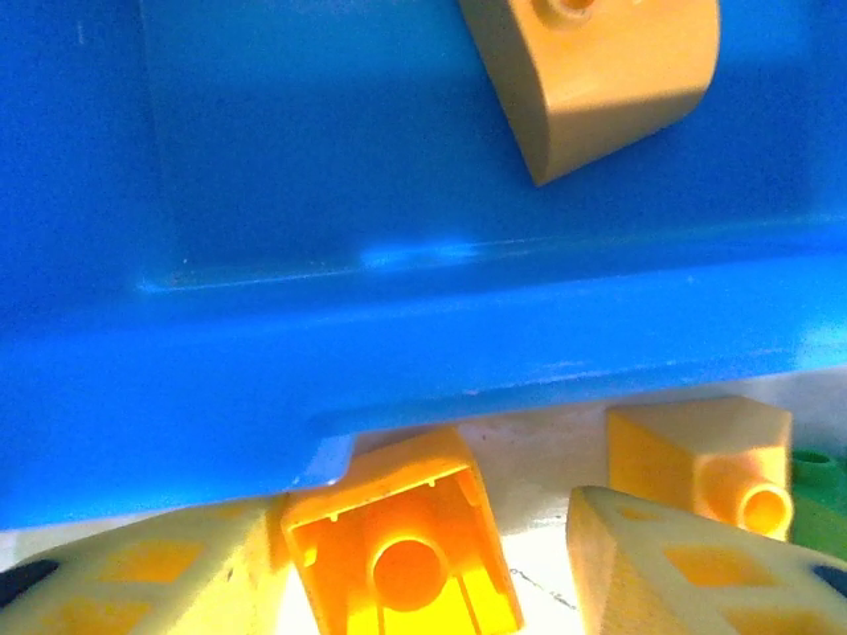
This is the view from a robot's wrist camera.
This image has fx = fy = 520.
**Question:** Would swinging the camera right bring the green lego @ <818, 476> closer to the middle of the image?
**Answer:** yes

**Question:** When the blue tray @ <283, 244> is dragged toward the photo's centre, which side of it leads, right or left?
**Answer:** right

